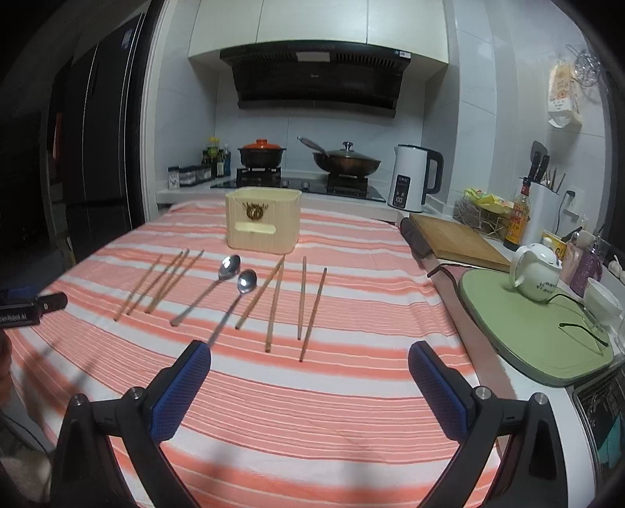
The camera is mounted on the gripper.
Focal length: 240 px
pixel (261, 441) distance to camera (inches): 7.1
pixel (306, 263) z distance from camera (inches): 20.0
further back: pixel (152, 230) or pixel (421, 91): pixel (421, 91)
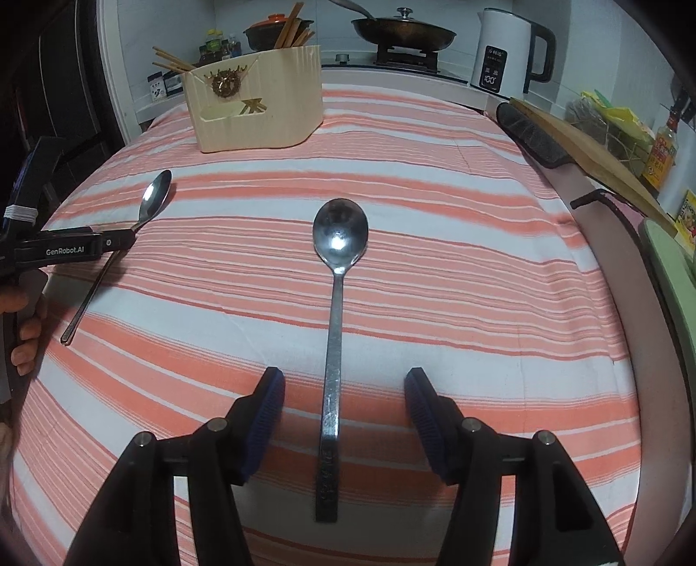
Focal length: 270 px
pixel (182, 429) distance to camera (inches): 4.2
pixel (351, 480) z distance from camera (inches): 3.9
further back: pixel (171, 335) or pixel (164, 260): pixel (164, 260)
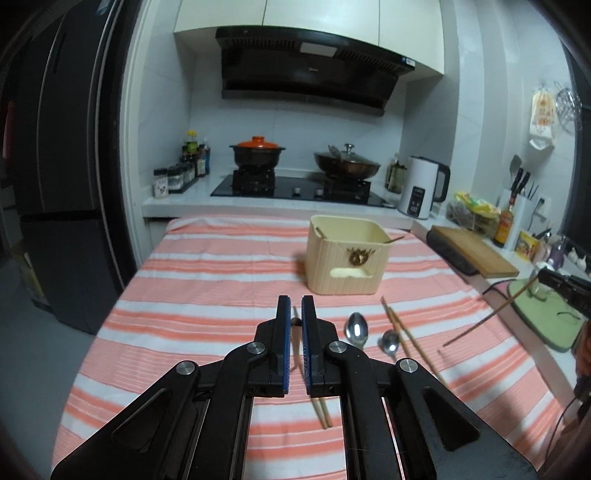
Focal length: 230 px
pixel (241, 125) distance to camera (inches): 44.6
pixel (189, 196) z distance from camera (inches): 31.2
further back: pixel (295, 155) or pixel (136, 180): pixel (295, 155)
